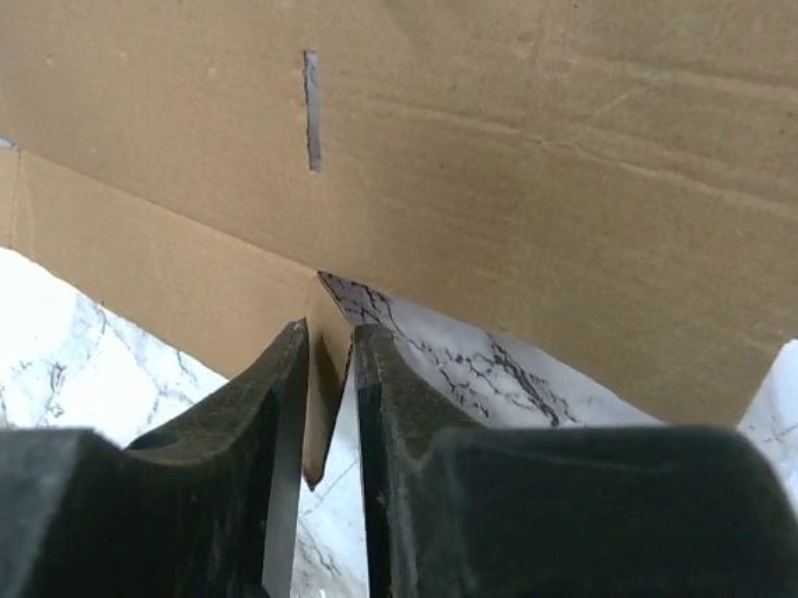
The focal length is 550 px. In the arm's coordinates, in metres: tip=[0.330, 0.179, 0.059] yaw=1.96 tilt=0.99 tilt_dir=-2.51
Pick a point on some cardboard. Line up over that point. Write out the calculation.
Cardboard: at (552, 122)
Where the gripper would land: (337, 331)
Gap right in the image: about 0.057 m
Gap up in the image: about 0.042 m
Image right, in the arm's axes = (cos(yaw), sin(yaw)) = (cos(1.96), sin(1.96)) = (-0.379, 0.925)
Image up, in the arm's axes = (-sin(yaw), cos(yaw)) = (-0.925, -0.379)
Move = gap right * image right + gap up * image up = 0.057 * (-0.379, 0.925) + 0.042 * (-0.925, -0.379) = (-0.060, 0.037) m
Target = tip + move = (0.330, 0.179) + (-0.060, 0.037) = (0.270, 0.216) m
Distance to move = sqrt((-0.060)^2 + 0.037^2) = 0.070 m
Lined up to begin with (within 0.02 m)? 0.070 >= 0.02, so no
